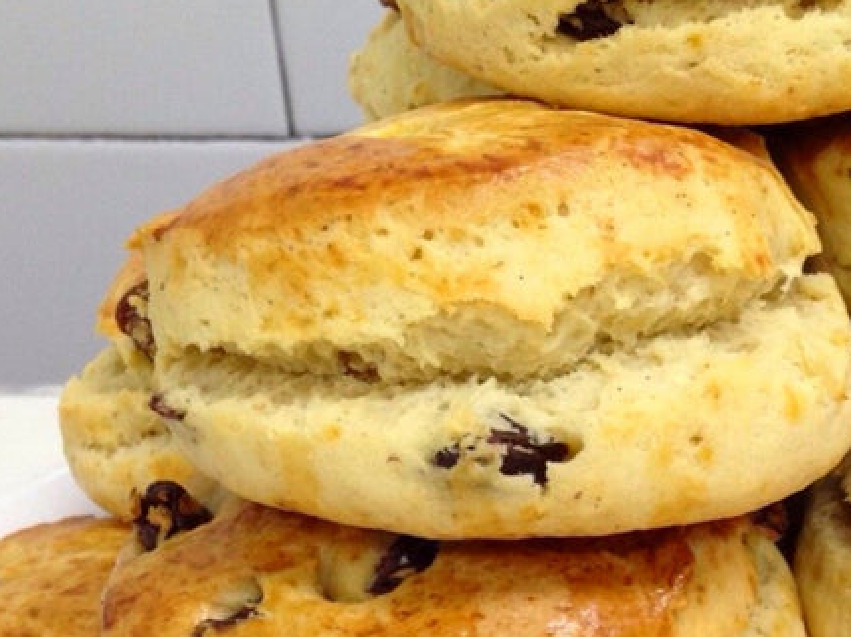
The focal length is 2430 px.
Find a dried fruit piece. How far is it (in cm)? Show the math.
Location: (509, 450)
Endpoints: (440, 448), (568, 454)
Span in pixels = √((568 − 440)² + (454 − 448)²) = 128 px
Real span ≈ 1.3 cm
Depth = focal length × real span / span in pixels = 2430 × 1.3 / 128 = 24.7 cm
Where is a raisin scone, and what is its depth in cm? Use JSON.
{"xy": [503, 329], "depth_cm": 24.1}
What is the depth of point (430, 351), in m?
0.242
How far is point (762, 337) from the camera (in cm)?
25.4
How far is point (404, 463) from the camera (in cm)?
23.9
